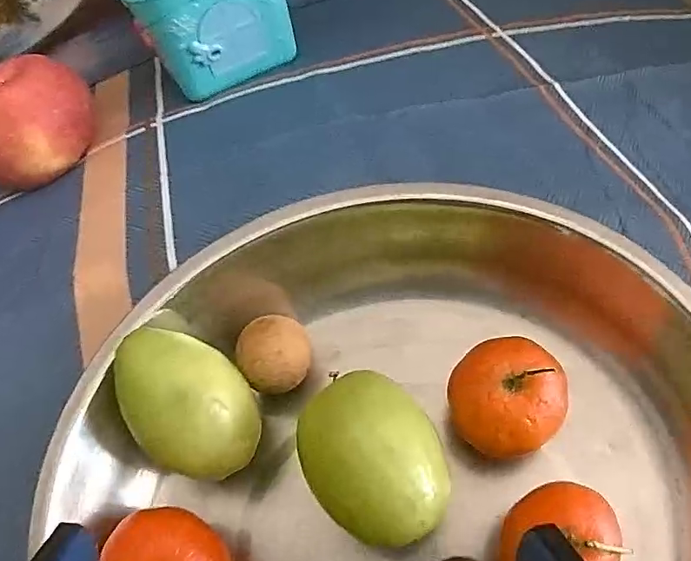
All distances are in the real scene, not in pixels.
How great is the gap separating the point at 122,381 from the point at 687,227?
0.727ft

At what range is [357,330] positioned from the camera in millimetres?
185

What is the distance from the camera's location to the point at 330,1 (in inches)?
12.81

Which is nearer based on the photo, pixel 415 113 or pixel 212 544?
pixel 212 544

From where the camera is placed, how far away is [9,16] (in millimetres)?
264

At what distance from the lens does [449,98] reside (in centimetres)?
24.8

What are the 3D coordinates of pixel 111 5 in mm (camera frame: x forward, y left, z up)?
(288, 142, 185)

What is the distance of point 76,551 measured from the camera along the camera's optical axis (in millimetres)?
85

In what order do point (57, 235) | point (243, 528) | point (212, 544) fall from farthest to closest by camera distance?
point (57, 235)
point (243, 528)
point (212, 544)

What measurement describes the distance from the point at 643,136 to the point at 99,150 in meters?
0.279

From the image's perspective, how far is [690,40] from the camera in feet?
0.900

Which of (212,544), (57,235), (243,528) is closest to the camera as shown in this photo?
(212,544)

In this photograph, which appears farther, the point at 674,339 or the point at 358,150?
the point at 358,150

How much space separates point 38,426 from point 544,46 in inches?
12.44

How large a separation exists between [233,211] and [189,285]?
2.13 inches

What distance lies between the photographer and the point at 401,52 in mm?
277

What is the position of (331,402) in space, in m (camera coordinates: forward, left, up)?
(0.139, 0.004, -0.032)

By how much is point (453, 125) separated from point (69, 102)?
193mm

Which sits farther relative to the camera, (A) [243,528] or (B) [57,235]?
(B) [57,235]

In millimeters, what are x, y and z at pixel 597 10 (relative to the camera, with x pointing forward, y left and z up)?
(294, -167, 186)

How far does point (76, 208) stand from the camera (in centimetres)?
24.0

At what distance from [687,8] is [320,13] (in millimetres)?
271

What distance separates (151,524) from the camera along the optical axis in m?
0.129
